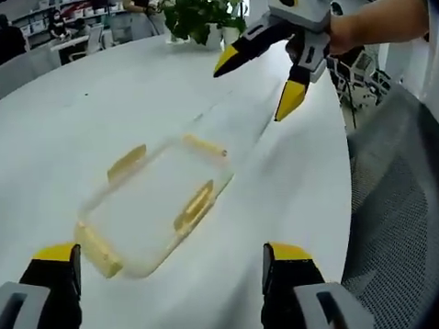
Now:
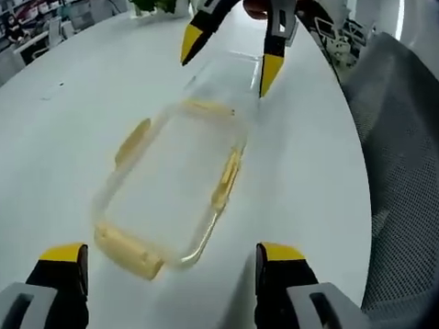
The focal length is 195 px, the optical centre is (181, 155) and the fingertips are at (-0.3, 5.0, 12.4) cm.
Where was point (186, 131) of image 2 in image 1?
[179, 163]
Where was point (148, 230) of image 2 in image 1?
[117, 237]
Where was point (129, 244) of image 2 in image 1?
[98, 244]
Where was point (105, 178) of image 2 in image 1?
[95, 189]
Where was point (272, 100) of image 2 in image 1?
[266, 148]
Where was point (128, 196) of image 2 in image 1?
[110, 206]
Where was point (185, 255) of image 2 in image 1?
[141, 265]
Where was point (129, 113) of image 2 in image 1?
[134, 136]
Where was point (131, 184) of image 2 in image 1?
[117, 199]
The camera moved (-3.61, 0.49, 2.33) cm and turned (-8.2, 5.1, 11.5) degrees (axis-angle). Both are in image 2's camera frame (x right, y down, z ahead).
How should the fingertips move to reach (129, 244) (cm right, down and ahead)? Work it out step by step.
In image 1: (98, 244)
Lens distortion: too large to triangulate
Depth ≈ 15.3 cm
Right of the camera ≈ -4.5 cm
Down from the camera ≈ 7.8 cm
From the fingertips = (right, down, depth) - fingertips = (-4.5, 7.8, 15.3) - (-0.3, 5.0, 12.4) = (-4.2, 2.8, 2.9) cm
Would the fingertips close on that exact spot? no
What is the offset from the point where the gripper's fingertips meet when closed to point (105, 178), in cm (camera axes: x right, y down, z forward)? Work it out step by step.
In image 1: (95, 189)
Lens distortion: small
Without the rotation = (95, 189) rotated by (8.2, -5.1, -11.5) degrees = (82, 180)
Disparity in x = 82 - 105 = -23 px
Pixels from centre = 82 - 181 = -99 px
Depth = (focal length × move right - pixels from centre × move ahead) / disparity = (195 × (-3.61) - (-99) × 2.33) / (-23) = (-703.95 - (-230.67)) / (-23) = -473.28 / (-23) = 20.6 cm
Right of the camera ≈ -8.5 cm
Down from the camera ≈ 2.7 cm
From the fingertips = (right, down, depth) - fingertips = (-8.5, 2.7, 20.6) - (-0.3, 5.0, 12.4) = (-8.2, -2.3, 8.2) cm
Would the fingertips close on that exact spot? no
